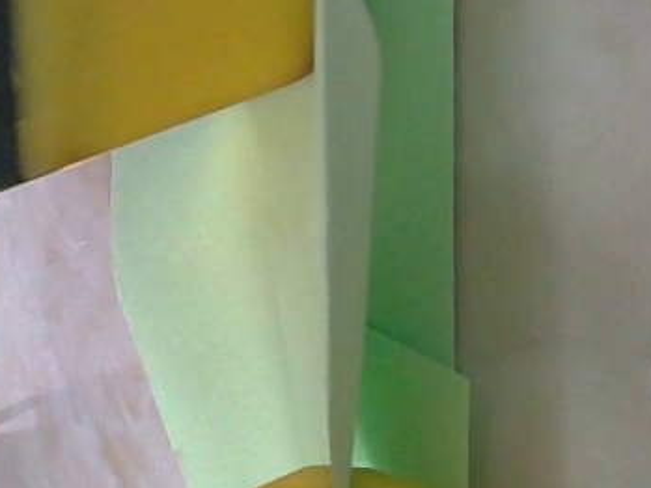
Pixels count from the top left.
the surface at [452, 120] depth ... 8.4 centimetres
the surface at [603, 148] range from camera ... 7.0 centimetres
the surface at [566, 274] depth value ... 7.5 centimetres
